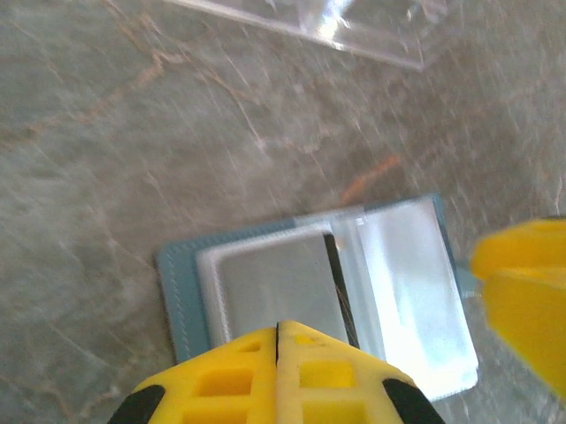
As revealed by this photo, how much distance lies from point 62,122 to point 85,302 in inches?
2.39

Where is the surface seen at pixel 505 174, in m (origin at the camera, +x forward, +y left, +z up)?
(0.263, -0.173, 0.029)

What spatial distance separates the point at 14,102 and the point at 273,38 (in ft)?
0.372

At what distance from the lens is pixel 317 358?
0.071m

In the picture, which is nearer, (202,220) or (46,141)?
(46,141)

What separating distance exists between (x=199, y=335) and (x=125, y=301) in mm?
29

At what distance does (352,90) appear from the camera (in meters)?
0.192

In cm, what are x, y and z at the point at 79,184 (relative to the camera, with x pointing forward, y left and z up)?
(11.6, 6.7, 1.0)

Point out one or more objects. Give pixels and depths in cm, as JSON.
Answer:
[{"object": "credit card", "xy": [275, 286], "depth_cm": 14.3}]

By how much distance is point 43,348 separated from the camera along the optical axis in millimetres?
103

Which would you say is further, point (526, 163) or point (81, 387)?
point (526, 163)

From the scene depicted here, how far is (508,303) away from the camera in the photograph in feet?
0.349

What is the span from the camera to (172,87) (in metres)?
0.139

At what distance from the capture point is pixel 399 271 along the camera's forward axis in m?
0.177

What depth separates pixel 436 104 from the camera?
0.761 feet

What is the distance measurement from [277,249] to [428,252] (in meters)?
0.093

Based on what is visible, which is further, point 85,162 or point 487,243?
point 487,243

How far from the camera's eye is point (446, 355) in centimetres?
18.2
